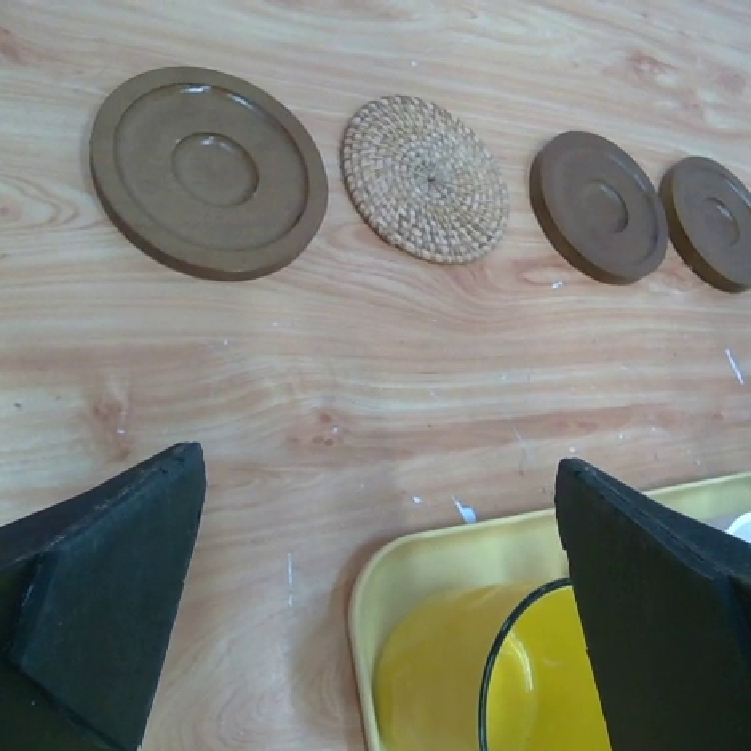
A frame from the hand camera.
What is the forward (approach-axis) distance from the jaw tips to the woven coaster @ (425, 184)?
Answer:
233 millimetres
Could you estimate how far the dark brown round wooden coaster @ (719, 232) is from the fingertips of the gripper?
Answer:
421 millimetres
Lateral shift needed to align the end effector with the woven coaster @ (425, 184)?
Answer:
right by 21 millimetres
